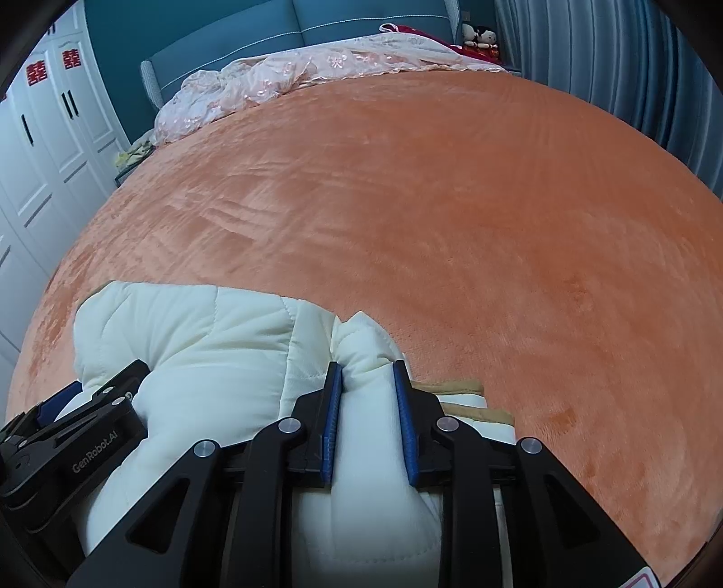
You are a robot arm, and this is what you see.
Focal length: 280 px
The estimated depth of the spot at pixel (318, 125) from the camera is 41.8 cm.
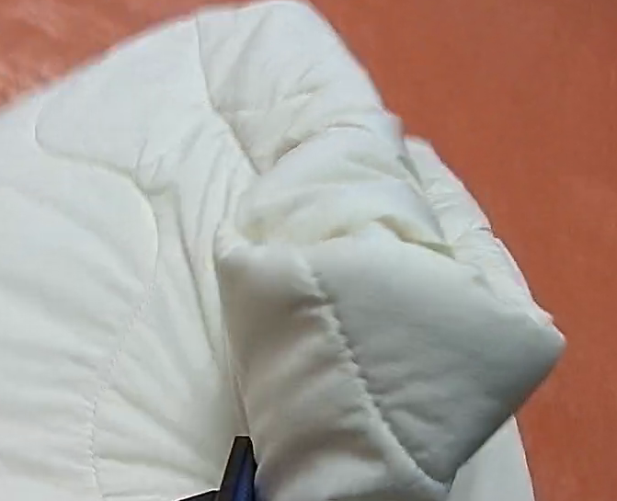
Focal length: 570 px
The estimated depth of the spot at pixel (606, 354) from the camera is 33.4 cm.
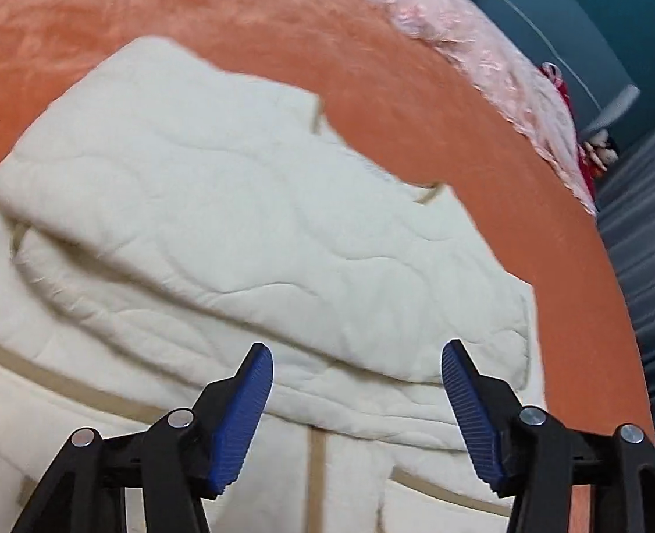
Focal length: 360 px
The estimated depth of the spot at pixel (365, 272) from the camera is 26.4 cm.
